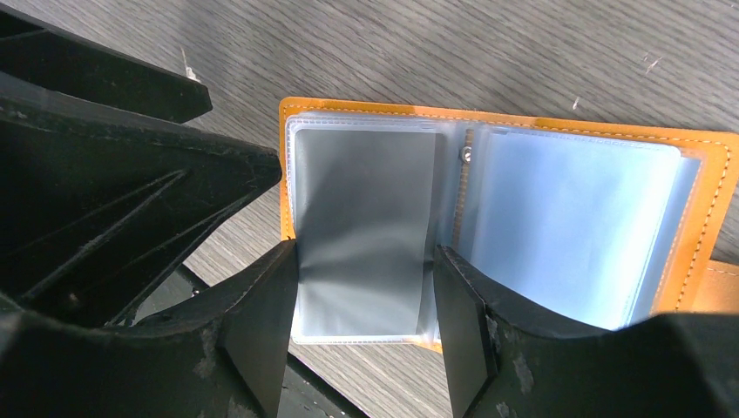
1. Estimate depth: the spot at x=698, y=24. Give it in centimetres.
around 11.0cm
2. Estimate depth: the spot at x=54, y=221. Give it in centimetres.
around 9.1cm
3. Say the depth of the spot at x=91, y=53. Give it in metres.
around 0.133m
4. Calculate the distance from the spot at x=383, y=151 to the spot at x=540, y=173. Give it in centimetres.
around 5.4cm
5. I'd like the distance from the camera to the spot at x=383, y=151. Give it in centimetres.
around 13.5cm
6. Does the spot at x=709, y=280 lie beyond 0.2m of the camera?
no
